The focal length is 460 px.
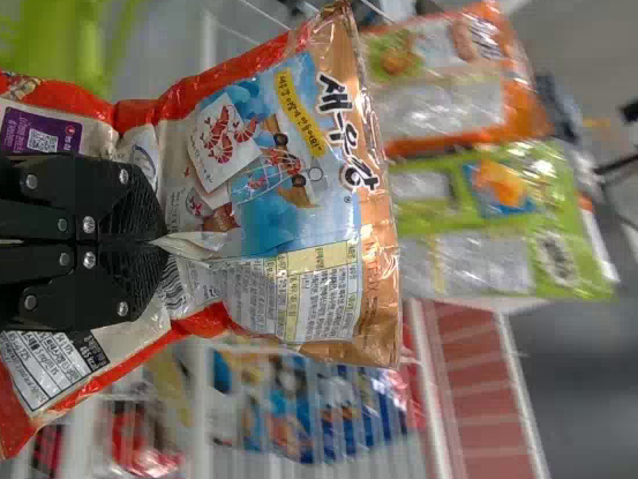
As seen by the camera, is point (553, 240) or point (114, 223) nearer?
point (114, 223)

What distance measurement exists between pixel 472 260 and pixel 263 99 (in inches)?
11.24

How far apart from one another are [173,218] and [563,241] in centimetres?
34.6

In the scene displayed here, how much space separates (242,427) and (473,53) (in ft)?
1.44

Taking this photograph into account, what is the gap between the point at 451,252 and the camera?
38.6cm

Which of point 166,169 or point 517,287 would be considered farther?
point 517,287

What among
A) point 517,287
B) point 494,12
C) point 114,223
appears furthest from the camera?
point 494,12

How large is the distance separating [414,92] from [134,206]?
36.4cm

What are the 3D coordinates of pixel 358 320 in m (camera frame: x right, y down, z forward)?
(0.012, 0.025, 0.143)

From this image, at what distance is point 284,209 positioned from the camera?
13.7 centimetres

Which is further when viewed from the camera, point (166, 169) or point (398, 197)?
point (398, 197)

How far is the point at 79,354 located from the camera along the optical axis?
0.449ft

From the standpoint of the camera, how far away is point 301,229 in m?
0.14

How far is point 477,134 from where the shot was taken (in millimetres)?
438

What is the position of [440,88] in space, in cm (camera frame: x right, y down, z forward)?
(11.7, -14.6, 43.6)

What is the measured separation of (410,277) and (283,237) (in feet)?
0.89

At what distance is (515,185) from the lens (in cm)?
40.8

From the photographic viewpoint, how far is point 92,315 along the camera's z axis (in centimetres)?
11.8

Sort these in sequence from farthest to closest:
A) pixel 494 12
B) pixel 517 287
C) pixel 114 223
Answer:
pixel 494 12, pixel 517 287, pixel 114 223

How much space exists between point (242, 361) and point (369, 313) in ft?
1.20

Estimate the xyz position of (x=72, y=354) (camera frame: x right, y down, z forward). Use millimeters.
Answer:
(-74, 35, 136)

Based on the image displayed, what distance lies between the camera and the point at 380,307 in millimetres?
145

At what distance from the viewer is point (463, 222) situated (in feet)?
1.30
